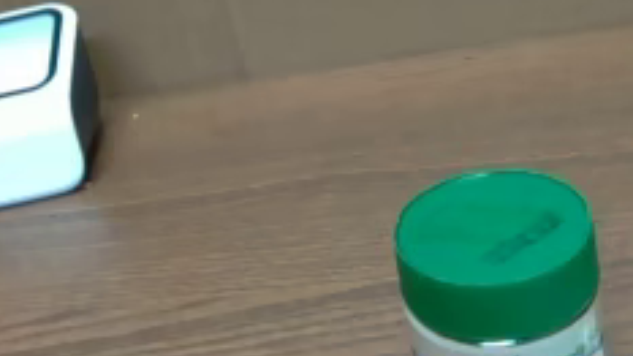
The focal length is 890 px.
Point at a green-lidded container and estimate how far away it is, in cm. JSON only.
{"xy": [498, 235], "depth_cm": 28.1}
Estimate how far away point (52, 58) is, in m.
0.555
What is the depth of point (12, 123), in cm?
52.4
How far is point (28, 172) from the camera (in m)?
0.535
